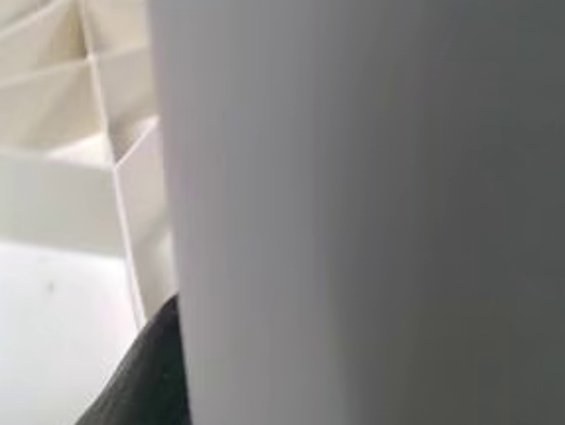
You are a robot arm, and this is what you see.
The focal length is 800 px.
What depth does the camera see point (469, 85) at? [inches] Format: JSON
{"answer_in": 1.8}
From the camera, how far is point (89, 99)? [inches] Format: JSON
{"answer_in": 13.9}
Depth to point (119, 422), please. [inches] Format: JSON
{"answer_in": 2.6}
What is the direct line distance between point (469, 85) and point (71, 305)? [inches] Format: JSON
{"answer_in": 8.4}
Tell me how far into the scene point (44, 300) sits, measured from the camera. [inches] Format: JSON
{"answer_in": 9.7}
